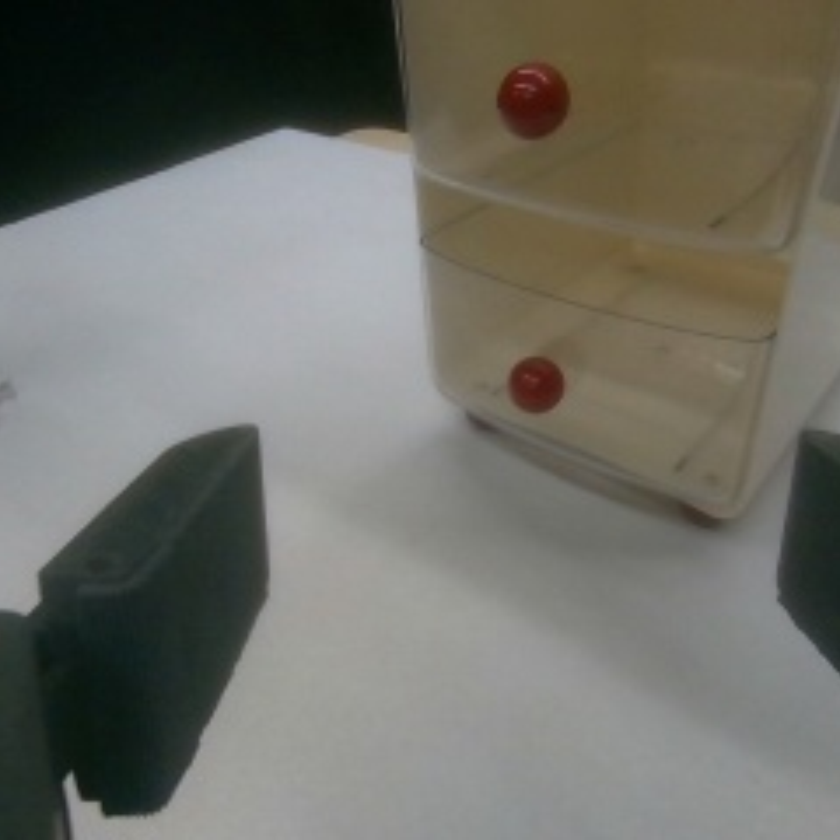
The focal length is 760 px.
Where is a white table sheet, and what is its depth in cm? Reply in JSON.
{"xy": [533, 673], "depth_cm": 21.6}
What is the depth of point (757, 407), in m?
0.213
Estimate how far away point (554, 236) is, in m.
0.219
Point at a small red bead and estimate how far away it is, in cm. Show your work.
Location: (533, 85)
Opposite edges: (498, 101), (568, 101)
Span in the image = 568 − 498 = 70 px
True span ≈ 1.6 cm
Distance = focal length × true span / span in the image = 760 × 1.6 / 70 = 17.4 cm
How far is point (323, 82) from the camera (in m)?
0.776
